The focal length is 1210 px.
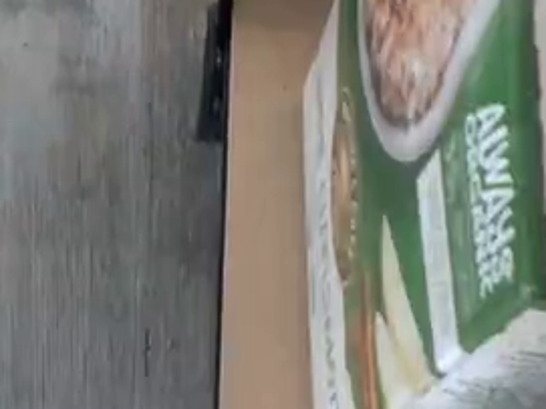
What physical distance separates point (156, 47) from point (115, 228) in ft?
0.255

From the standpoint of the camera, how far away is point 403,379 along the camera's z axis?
0.789 ft

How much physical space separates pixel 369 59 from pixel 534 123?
97 millimetres

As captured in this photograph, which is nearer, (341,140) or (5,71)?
(341,140)

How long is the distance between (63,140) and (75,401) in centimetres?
10.3

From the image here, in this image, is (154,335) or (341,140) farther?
(154,335)

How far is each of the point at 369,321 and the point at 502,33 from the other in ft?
0.320

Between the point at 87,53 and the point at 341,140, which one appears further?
the point at 87,53

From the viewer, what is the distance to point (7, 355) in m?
0.444

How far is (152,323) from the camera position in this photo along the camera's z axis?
0.453 meters

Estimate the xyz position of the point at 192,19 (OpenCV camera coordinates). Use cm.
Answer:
(-3.2, -7.4, 50.0)

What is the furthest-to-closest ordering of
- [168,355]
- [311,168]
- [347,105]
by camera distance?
[168,355]
[311,168]
[347,105]

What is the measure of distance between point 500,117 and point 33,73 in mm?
330

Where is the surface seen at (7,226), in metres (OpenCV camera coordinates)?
(-0.099, 0.009, 0.462)

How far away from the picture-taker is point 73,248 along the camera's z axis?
1.513ft

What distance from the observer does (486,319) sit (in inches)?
7.32

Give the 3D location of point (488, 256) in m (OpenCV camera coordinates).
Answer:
(0.033, 0.008, 0.184)

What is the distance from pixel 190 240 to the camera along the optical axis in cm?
46.6

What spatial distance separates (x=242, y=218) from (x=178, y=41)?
131 mm

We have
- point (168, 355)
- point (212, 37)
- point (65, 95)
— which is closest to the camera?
point (212, 37)

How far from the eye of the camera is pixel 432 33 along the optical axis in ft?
0.723

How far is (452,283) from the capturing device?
20.4cm

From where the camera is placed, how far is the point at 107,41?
0.493 m
